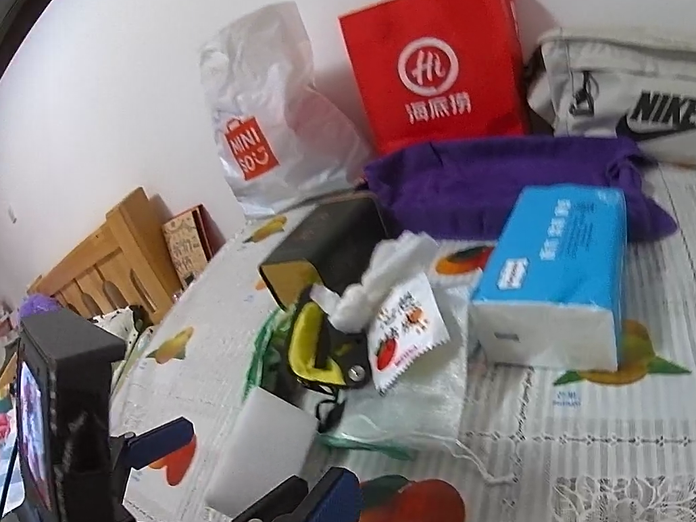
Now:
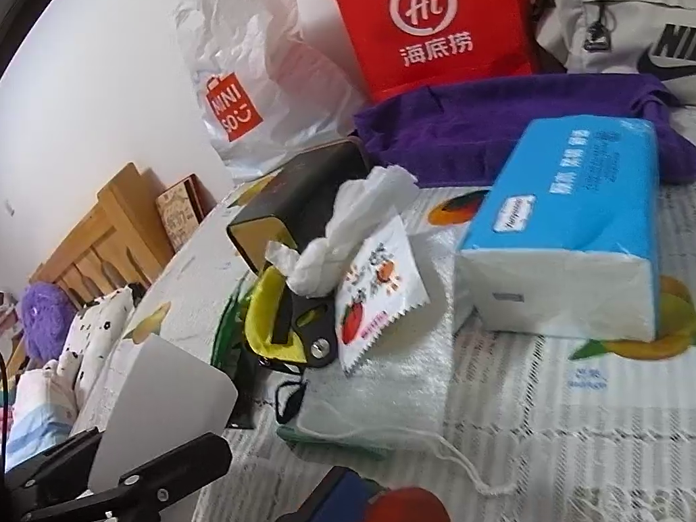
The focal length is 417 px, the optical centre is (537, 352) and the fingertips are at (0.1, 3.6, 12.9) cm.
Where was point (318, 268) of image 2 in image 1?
[355, 309]
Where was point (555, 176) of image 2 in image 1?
[543, 243]
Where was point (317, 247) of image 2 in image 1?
[355, 293]
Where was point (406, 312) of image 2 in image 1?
[433, 346]
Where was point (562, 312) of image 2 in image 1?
[547, 349]
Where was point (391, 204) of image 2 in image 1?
[417, 262]
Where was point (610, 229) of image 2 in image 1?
[584, 287]
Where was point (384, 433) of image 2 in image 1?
[412, 438]
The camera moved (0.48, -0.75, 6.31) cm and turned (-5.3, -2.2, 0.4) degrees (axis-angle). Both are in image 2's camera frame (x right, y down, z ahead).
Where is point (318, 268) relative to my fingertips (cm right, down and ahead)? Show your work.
Match in image 1: (355, 309)
Lens distortion: too large to triangulate
Estimated depth ~ 19.2 cm
Right of the camera ~ -11.4 cm
Down from the camera ~ -4.4 cm
Offset = (right, down, depth) - fingertips = (-11.4, -4.4, 19.2) - (0.1, 3.6, 12.9) = (-11.5, -8.0, 6.3) cm
If I closed now, would that point be between the fingertips? no
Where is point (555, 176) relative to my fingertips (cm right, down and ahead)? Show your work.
Match in image 1: (543, 243)
Lens distortion: too large to triangulate
Estimated depth ~ 19.9 cm
Right of the camera ~ 0.9 cm
Down from the camera ~ -8.9 cm
Offset = (right, down, depth) - fingertips = (0.9, -8.9, 19.9) - (0.1, 3.6, 12.9) = (0.8, -12.5, 7.0) cm
If I closed now, would that point be between the fingertips? no
